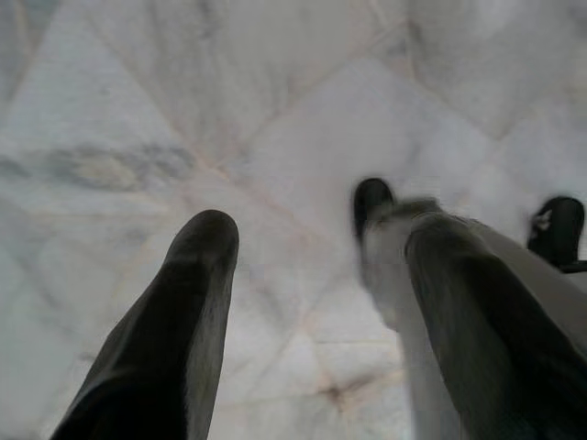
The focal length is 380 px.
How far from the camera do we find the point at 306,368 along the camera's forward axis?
661 millimetres

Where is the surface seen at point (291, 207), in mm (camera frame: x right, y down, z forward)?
(-9, -19, 618)

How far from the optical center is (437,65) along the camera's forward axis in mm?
573

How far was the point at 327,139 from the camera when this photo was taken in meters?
0.598

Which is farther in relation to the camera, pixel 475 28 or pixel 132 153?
pixel 132 153

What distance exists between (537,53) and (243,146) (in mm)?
476

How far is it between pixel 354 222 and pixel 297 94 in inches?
8.85

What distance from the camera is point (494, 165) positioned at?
59.1 cm

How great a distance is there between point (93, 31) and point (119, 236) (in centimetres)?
33.8

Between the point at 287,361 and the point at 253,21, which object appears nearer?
the point at 253,21

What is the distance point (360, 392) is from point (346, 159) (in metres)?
0.413

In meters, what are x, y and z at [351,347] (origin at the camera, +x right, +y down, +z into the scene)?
(0.097, 0.225, 0.650)

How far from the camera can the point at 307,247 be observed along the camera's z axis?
626 millimetres

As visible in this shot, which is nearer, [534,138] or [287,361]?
[534,138]

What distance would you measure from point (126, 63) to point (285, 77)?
26.3cm

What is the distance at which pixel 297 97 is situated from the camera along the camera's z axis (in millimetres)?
591

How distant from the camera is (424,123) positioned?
1.925 ft

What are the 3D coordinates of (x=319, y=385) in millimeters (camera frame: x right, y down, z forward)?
(42, 298, 665)

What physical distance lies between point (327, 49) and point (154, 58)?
0.915 feet

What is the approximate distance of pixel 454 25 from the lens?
22.19 inches

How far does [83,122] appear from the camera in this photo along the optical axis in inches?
24.51
